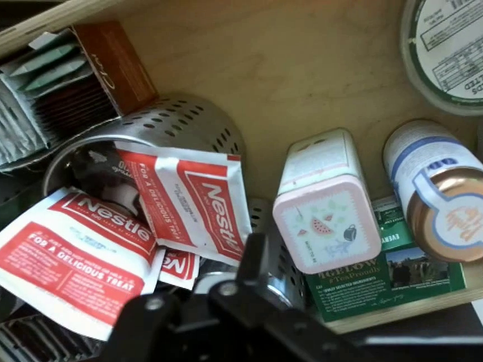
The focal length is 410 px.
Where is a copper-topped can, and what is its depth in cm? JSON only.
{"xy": [455, 200], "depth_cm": 25.9}
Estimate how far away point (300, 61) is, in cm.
35.8
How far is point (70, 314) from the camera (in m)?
0.24
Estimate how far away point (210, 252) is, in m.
0.29
